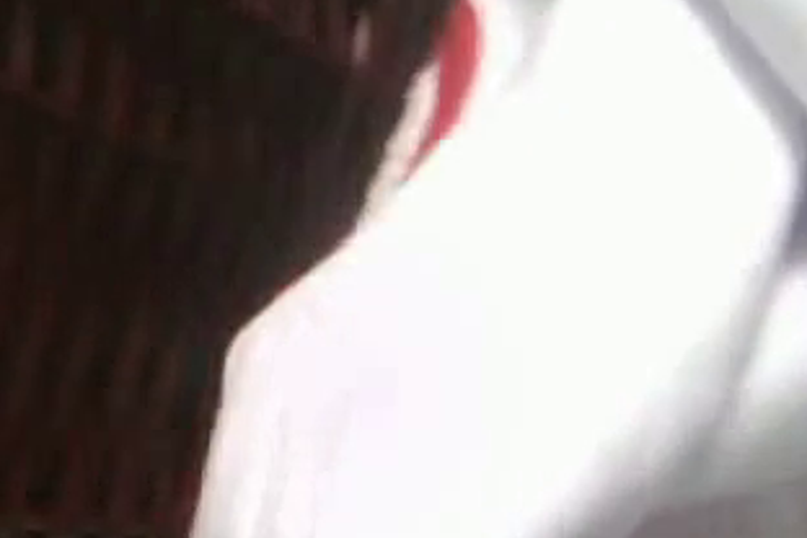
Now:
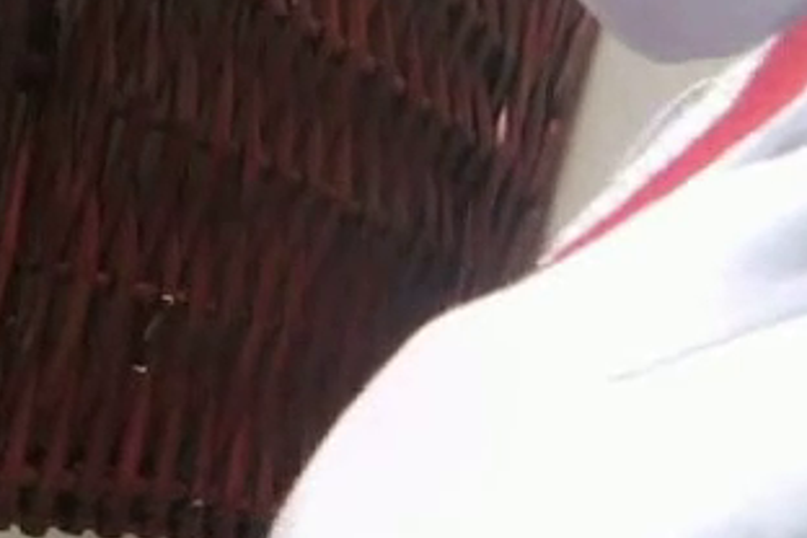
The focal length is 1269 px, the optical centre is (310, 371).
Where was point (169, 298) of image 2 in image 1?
out of view
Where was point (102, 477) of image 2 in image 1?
out of view
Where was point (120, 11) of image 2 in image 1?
out of view
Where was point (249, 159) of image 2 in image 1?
out of view
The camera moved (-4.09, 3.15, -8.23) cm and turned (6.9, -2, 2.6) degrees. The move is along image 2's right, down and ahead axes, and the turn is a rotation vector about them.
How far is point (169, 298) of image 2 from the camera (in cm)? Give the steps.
Match in image 1: out of view, so can't triangulate
Estimated depth ≈ 31.8 cm
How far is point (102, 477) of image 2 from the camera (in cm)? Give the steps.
Match in image 1: out of view, so can't triangulate
Estimated depth ≈ 32.0 cm
